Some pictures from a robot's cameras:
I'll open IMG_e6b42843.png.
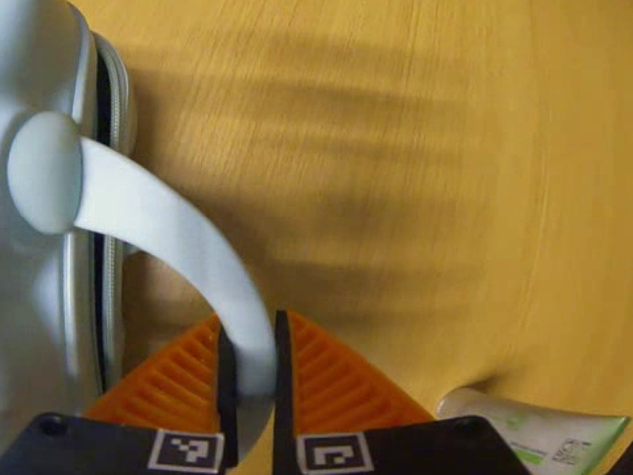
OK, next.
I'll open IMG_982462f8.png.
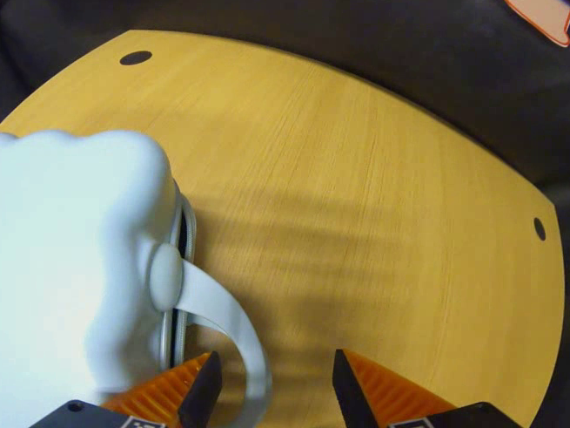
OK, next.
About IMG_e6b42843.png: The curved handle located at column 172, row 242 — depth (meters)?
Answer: 0.108
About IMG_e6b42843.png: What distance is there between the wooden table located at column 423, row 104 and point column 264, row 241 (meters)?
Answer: 0.132
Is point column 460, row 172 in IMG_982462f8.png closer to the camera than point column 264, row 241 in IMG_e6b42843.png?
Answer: no
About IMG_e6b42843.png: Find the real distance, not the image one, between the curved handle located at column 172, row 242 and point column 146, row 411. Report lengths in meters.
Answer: 0.051
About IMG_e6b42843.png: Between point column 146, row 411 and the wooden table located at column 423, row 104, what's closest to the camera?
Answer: point column 146, row 411
